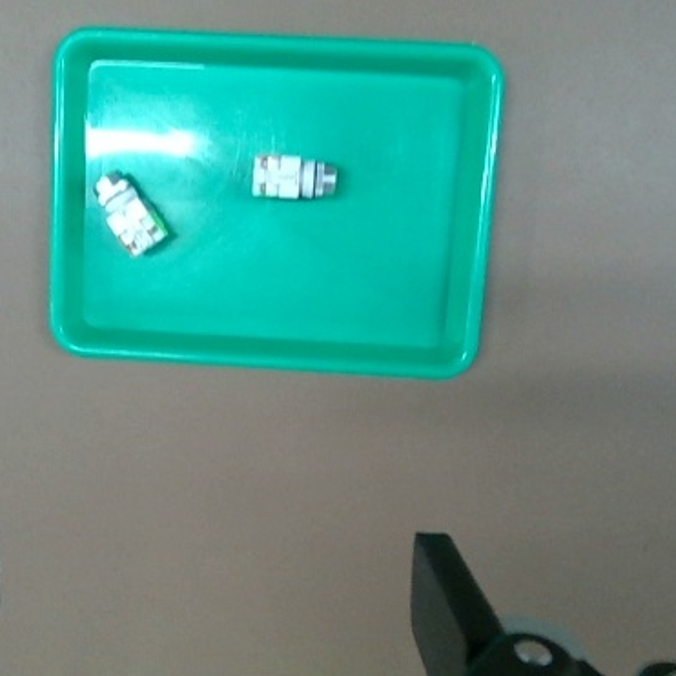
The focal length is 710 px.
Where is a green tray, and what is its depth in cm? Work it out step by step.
Location: (359, 281)
Edge pixels: (54, 193), (489, 212)
Size in the image = sqrt((489 - 54)^2 + (212 - 193)^2) = 435 px
Physical size: about 33.3 cm
Distance = focal length * physical size / size in the image = 710 * 33.3 / 435 = 54.4 cm
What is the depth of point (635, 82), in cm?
54.1
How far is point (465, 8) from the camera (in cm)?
53.7
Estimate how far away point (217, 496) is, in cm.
60.2
